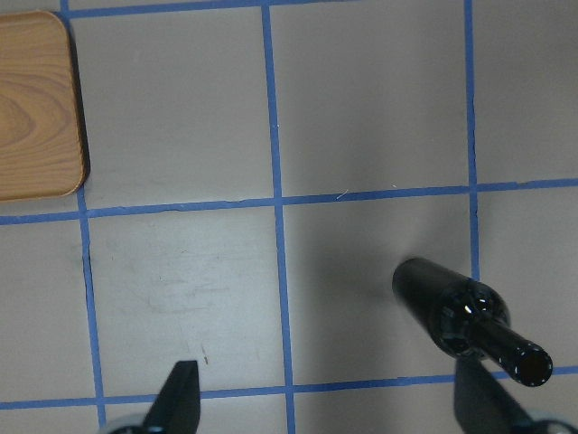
Query: From point (138, 322), how far is point (303, 17) (cm)?
Result: 42.4
Query: How far is point (28, 51) from me, looking through this camera (cm)?
Result: 49.7
Query: depth from camera for point (124, 259)
In cm, please.
Result: 51.8
Query: How far back from the lens is point (530, 90) (cm)?
Result: 50.6
Query: Less than 90 centimetres from the camera: is that where point (200, 322) is? Yes or no?
Result: yes
